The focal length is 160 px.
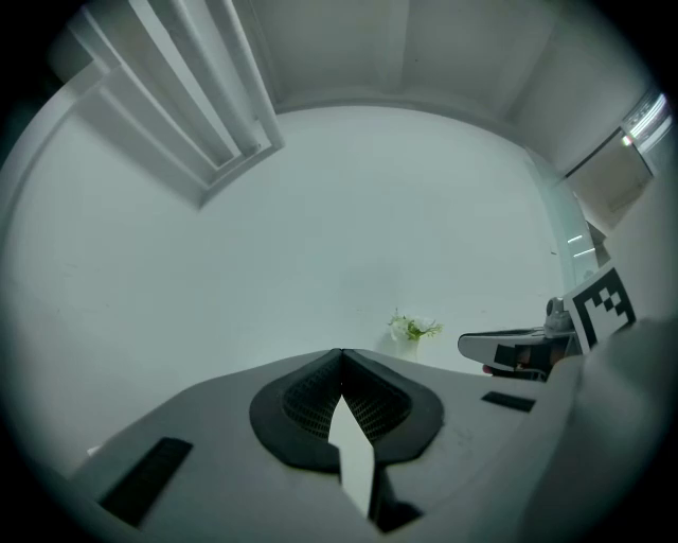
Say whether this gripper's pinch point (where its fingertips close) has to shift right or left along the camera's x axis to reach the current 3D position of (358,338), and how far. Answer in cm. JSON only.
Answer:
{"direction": "right", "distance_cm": 5.9}

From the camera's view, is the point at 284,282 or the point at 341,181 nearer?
the point at 284,282

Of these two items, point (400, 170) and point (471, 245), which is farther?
point (400, 170)

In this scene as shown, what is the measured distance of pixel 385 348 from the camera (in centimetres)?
55.0

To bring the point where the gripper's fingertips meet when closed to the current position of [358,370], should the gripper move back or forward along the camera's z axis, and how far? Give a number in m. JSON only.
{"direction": "back", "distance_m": 0.022}

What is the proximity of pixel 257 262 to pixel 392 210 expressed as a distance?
2.105ft

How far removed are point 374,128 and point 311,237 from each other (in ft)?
2.74

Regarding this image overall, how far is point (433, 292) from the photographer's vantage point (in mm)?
578

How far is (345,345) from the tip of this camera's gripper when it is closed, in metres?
0.51

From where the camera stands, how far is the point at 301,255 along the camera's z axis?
0.66 m

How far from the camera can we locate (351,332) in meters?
0.57

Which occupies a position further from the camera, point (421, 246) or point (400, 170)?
point (400, 170)

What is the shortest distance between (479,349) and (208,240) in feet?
3.57

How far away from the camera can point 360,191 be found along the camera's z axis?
70.3cm

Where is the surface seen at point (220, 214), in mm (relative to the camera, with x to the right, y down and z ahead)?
(-678, -309, 757)

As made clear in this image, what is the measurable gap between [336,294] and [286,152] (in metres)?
0.89

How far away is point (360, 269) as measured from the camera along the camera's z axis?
2.044 feet

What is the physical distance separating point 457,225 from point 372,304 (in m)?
0.54

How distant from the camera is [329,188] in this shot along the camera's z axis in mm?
722

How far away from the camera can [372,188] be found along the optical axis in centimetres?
70.2

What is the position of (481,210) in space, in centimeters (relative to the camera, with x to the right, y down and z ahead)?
(71.9, -30.0, 63.3)

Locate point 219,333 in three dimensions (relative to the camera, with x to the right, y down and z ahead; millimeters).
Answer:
(-555, 297, 604)

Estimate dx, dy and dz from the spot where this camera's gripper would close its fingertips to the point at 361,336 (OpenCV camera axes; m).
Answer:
(0.071, 0.199, 0.457)

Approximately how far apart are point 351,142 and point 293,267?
2.585 ft

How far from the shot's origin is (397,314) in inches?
22.57
